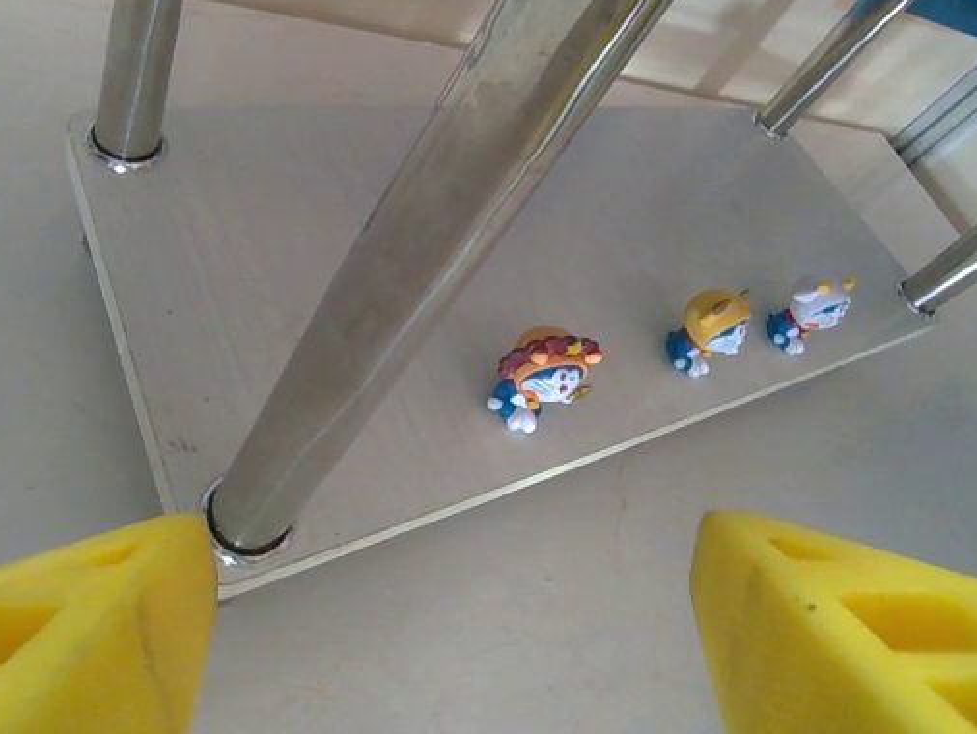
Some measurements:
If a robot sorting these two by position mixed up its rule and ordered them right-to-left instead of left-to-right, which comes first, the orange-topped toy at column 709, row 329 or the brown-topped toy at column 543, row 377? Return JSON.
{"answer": "the orange-topped toy"}
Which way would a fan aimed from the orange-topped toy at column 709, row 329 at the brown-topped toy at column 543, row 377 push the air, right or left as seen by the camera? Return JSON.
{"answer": "left"}
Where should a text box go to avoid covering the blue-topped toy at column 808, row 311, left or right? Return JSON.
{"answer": "left"}
